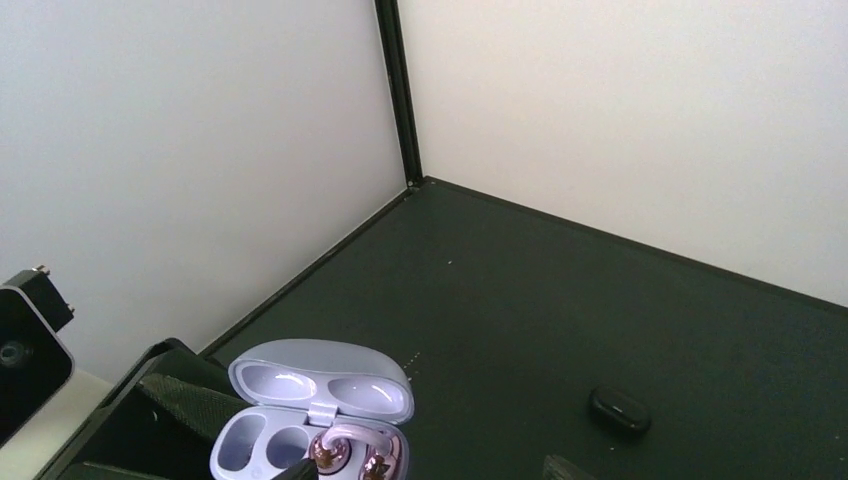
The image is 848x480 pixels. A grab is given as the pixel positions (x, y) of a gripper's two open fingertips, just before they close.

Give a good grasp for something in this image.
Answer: [[620, 390], [620, 442]]

